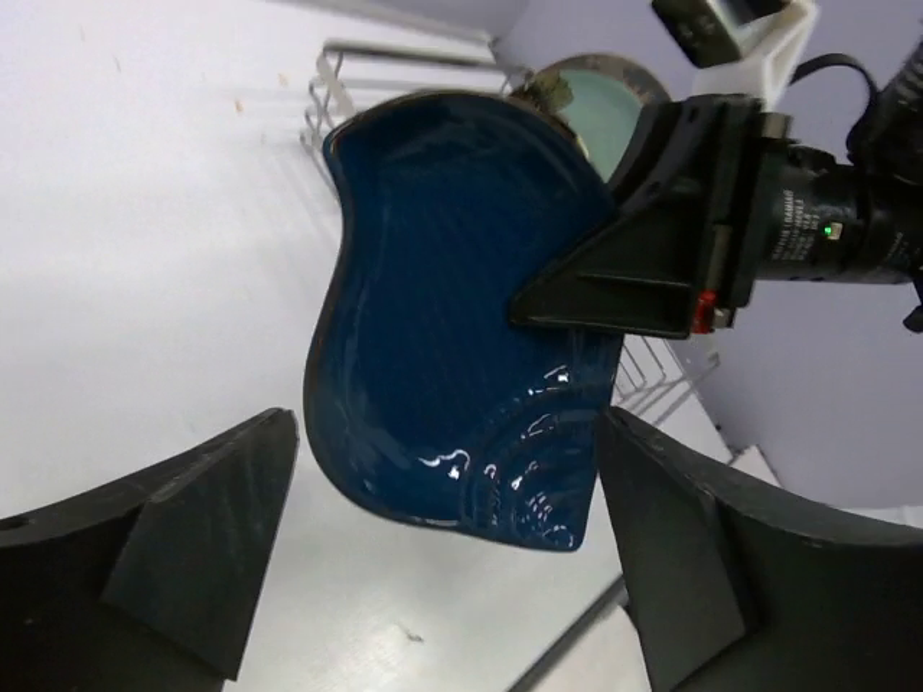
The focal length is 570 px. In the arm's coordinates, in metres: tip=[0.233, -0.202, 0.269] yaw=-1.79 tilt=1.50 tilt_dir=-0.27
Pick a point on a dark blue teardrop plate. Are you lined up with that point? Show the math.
Dark blue teardrop plate: pixel (450, 417)
Where the gripper would land if lowered vertically: (206, 589)
Gap right in the picture ≈ 0.042 m
Gap up in the picture ≈ 0.040 m
Picture right, in the arm's axes = (cos(yaw), sin(yaw)) = (cos(-1.79), sin(-1.79)) = (-0.217, -0.976)
Picture up, in the arm's axes = (-sin(yaw), cos(yaw)) = (0.976, -0.217)
Move = gap right × picture right + gap up × picture up = 0.042 × (-0.217, -0.976) + 0.040 × (0.976, -0.217) = (0.030, -0.050) m
Goal = tip + move = (0.233, -0.202) + (0.030, -0.050) = (0.263, -0.252) m
Distance to move = √(0.030² + (-0.050)²) = 0.058 m
Lined up (within 0.02 m)? 0.058 ≥ 0.02, so no
